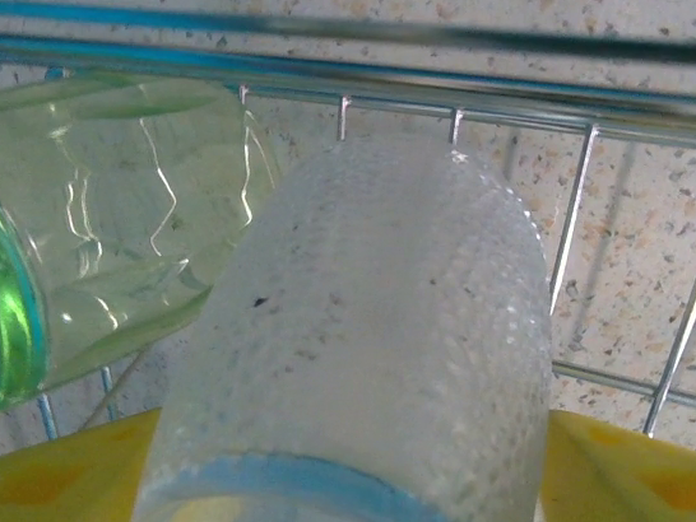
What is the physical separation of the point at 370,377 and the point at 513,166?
98mm

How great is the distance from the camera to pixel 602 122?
12.9 cm

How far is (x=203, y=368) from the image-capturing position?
7.5 cm

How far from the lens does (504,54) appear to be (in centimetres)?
13.1

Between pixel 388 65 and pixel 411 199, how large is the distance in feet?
0.222

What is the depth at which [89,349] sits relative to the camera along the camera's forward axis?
0.314 feet

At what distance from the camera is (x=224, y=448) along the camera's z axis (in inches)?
2.51

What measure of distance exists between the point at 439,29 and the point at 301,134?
5.3 cm

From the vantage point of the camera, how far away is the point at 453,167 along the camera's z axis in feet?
0.342

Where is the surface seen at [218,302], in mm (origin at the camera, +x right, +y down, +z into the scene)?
(-22, 7, 84)

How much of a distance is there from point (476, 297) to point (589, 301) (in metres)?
0.087

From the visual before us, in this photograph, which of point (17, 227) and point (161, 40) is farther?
point (161, 40)

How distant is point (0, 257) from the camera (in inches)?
2.96

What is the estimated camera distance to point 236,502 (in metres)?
0.067

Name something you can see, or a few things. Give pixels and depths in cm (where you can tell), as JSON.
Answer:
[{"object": "clear frosted cup", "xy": [379, 335]}, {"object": "green cup", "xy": [100, 219], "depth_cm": 8.9}]

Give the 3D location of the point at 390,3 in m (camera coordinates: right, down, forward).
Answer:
(0.012, -0.072, 0.136)

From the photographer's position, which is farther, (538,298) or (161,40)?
(161,40)

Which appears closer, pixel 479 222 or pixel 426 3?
pixel 479 222
